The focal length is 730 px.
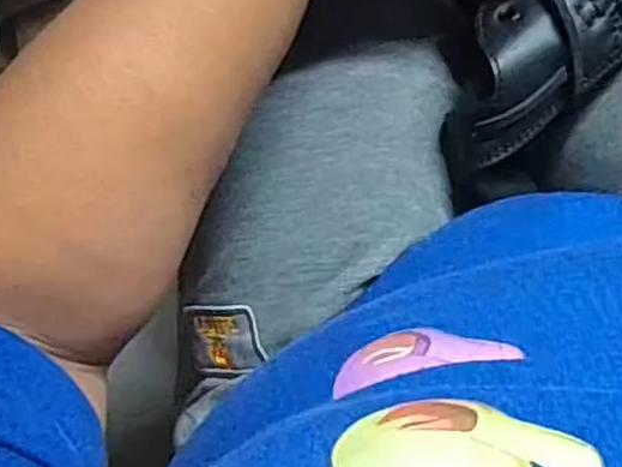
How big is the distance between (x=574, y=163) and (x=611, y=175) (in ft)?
0.055

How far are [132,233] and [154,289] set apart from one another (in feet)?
0.074

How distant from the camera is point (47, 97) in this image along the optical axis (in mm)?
207

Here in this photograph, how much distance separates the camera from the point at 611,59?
291mm

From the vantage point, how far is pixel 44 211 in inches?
8.17

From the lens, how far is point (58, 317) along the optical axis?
0.213 m

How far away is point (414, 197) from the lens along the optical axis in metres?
0.312

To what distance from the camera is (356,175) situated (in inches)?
11.97

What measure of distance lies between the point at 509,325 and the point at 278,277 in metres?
0.124

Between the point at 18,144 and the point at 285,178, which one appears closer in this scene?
the point at 18,144

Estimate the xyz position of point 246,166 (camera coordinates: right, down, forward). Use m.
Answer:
(-0.028, -0.030, 0.310)

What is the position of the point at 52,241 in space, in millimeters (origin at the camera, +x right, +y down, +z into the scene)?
(-74, 2, 210)

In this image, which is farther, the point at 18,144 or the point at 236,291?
the point at 236,291

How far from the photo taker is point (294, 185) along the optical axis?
0.306 metres

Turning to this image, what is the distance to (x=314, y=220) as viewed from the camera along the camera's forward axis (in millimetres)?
306

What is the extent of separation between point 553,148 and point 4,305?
23.8cm

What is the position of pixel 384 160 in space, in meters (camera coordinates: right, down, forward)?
(0.030, -0.032, 0.305)

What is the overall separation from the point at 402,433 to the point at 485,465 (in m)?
0.018

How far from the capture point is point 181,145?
0.719 feet

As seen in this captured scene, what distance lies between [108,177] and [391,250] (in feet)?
0.450
